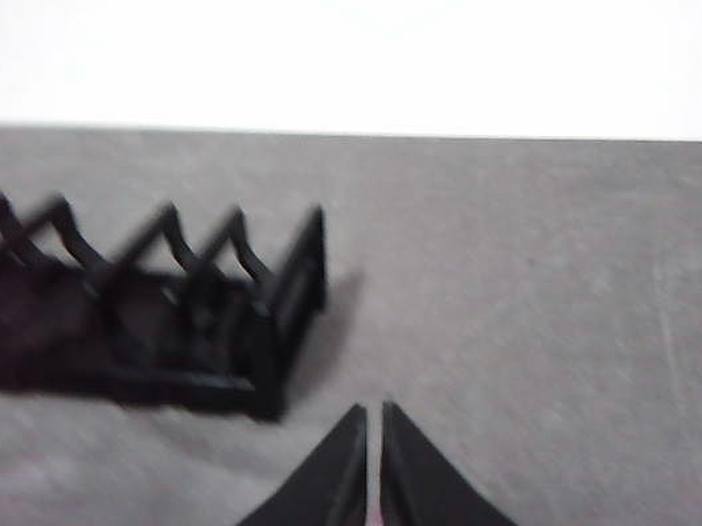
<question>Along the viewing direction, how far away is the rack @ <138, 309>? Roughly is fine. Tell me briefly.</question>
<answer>The distance between the lens and the rack @ <138, 309> is 39 cm.</answer>
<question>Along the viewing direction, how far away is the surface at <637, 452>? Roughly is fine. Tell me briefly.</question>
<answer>The distance between the lens and the surface at <637, 452> is 30 cm.</answer>
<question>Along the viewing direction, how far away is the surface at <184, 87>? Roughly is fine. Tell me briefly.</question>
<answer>The distance between the lens and the surface at <184, 87> is 74 cm.</answer>
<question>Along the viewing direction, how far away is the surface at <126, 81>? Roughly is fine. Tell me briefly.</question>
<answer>The distance between the lens and the surface at <126, 81> is 75 cm.</answer>
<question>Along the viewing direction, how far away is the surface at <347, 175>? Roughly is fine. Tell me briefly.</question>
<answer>The distance between the lens and the surface at <347, 175> is 62 cm.</answer>
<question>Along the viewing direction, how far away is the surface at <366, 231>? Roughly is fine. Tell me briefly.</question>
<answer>The distance between the lens and the surface at <366, 231> is 51 cm.</answer>
